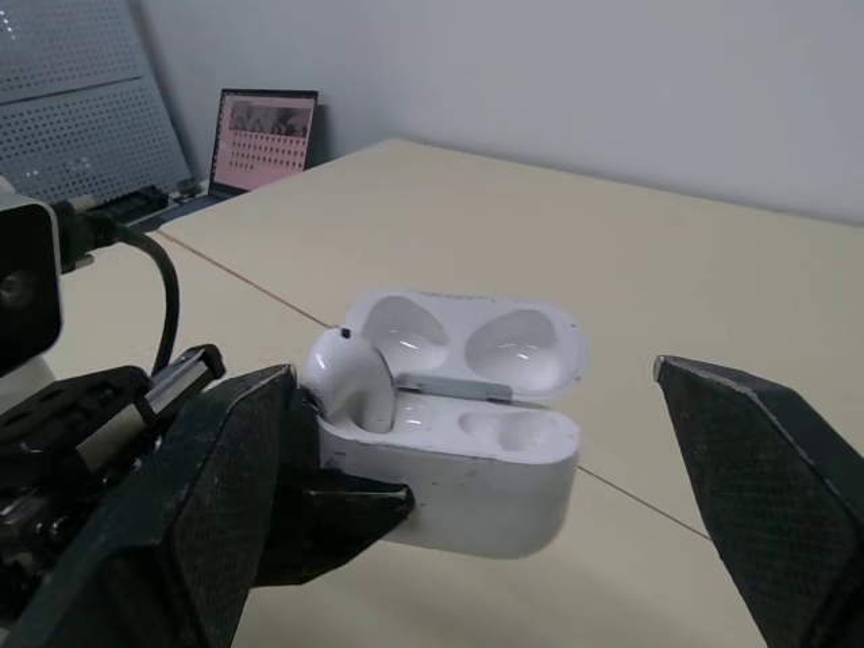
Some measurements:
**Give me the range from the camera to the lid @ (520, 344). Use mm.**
121 mm

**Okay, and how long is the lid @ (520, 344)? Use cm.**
5.2 cm

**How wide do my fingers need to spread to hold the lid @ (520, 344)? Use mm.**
19 mm

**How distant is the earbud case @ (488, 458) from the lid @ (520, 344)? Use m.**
0.031 m

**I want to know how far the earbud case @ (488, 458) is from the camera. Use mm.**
100 mm

